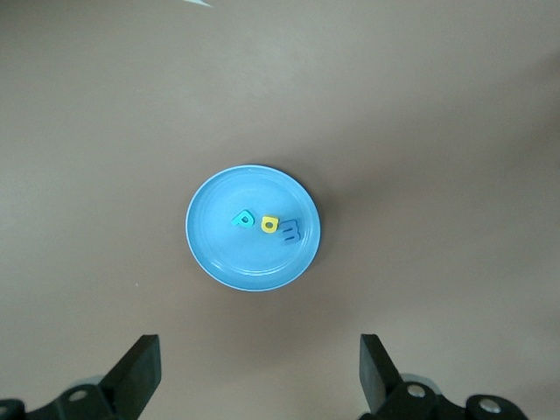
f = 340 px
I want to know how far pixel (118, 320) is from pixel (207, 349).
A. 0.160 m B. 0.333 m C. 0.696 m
A
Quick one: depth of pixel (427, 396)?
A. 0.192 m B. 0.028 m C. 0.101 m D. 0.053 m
C
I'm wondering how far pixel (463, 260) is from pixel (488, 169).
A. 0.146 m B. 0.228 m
A
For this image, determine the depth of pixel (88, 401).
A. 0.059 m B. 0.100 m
B
